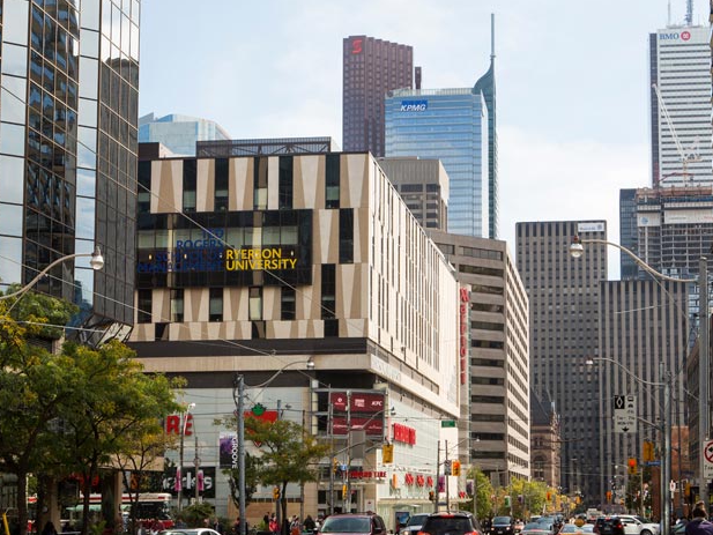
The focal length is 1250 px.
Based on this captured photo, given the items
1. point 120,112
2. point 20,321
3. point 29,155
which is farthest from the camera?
point 120,112

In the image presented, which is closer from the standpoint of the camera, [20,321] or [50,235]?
[20,321]

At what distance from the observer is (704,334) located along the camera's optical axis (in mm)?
34626

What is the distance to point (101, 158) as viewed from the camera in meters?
62.0

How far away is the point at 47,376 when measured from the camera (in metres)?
35.5

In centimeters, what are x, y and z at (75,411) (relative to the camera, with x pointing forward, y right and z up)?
(3774, -849, -436)

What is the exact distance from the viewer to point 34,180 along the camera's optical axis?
5560cm

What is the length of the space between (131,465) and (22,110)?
1234 inches

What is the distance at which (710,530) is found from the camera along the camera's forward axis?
21.3m

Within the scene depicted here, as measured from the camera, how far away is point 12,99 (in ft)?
178

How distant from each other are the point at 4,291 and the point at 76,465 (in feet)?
35.7

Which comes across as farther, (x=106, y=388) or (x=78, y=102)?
(x=78, y=102)

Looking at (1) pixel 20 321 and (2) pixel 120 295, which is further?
(2) pixel 120 295

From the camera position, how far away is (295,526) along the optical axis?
212ft

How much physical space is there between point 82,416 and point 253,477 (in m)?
39.5

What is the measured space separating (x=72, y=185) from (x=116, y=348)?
2290cm

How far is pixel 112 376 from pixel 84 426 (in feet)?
8.38

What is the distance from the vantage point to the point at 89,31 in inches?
2442

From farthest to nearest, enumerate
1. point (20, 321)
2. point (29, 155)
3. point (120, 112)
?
point (120, 112) → point (29, 155) → point (20, 321)

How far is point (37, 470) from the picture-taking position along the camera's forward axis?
39636 mm

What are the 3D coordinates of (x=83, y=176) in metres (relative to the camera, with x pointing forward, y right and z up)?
(60.31, -13.15, 4.40)

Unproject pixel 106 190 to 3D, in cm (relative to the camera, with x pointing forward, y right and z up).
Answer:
(6257, -1249, 387)

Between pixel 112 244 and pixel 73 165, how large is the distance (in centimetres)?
522
